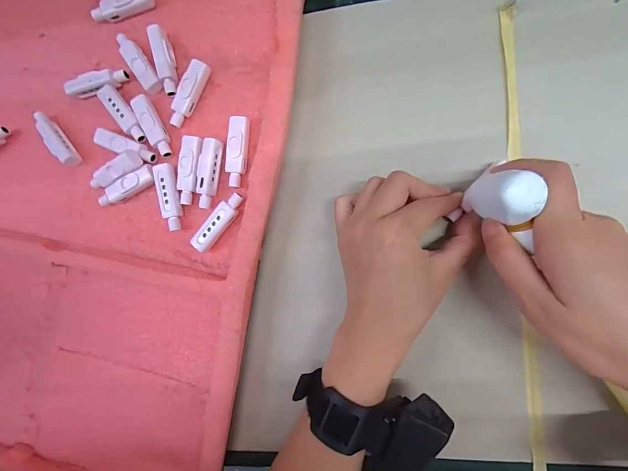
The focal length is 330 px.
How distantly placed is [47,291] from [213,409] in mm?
194

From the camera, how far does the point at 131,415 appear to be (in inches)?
11.26

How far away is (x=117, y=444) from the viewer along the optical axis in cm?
28.7

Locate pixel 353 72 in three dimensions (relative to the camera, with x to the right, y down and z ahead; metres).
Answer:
(0.034, -0.139, 0.278)

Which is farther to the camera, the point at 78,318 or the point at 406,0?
the point at 78,318

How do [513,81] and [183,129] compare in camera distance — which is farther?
[183,129]

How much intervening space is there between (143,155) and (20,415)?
26.6cm

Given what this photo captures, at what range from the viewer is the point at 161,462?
0.933 ft

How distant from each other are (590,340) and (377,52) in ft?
0.82

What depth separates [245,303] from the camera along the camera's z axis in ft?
0.85

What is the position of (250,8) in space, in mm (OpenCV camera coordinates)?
(-53, -190, 272)

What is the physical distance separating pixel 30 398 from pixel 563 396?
17.90 inches

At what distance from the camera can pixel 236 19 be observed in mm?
275

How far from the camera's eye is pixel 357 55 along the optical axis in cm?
27.6

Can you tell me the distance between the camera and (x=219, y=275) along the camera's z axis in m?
0.28

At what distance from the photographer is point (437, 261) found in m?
0.21

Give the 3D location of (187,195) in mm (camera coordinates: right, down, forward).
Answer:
(-107, -34, 276)

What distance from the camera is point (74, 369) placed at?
0.30 m

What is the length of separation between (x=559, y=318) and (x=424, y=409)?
0.10m

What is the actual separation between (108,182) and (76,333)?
0.14 m

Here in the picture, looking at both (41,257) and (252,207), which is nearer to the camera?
(252,207)
